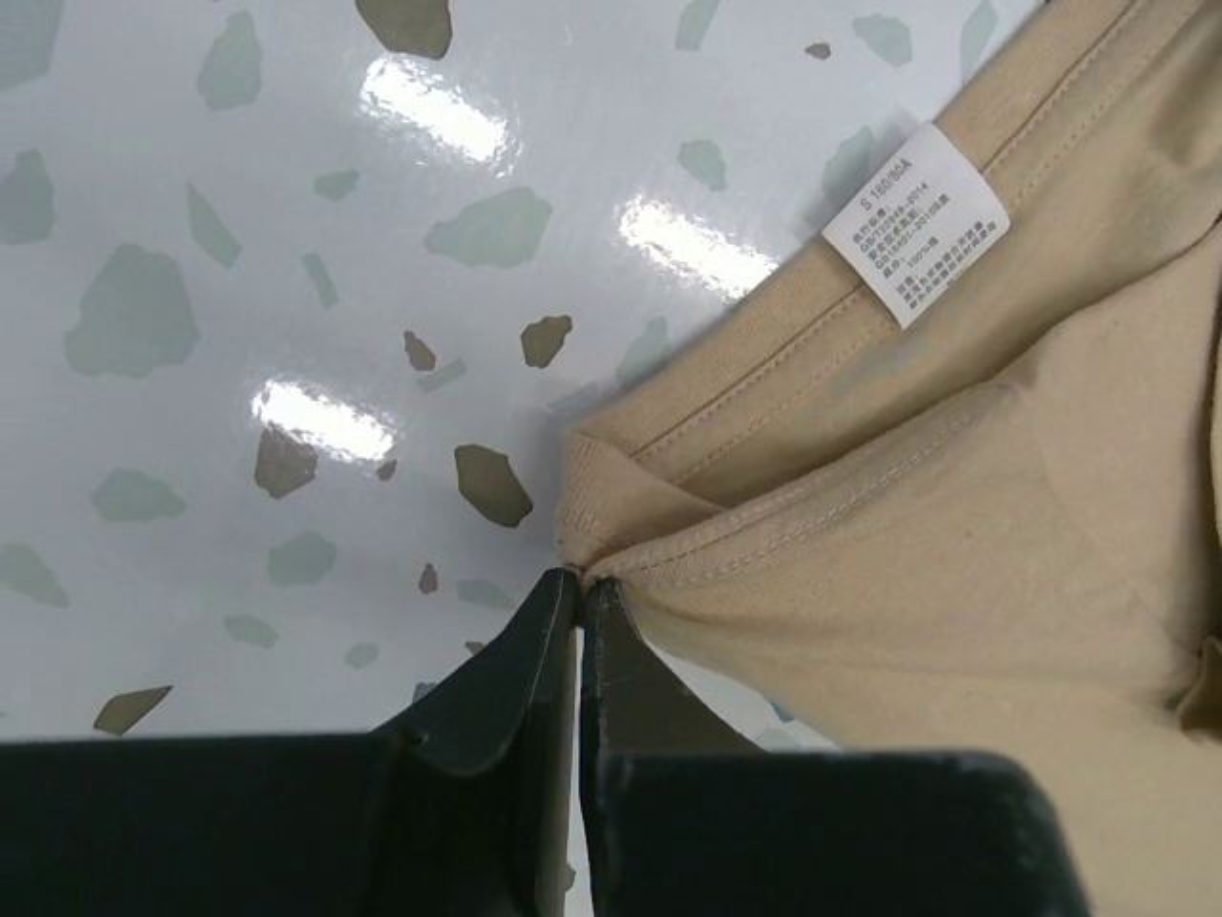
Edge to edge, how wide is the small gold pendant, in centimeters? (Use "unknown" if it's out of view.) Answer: unknown
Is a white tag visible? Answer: yes
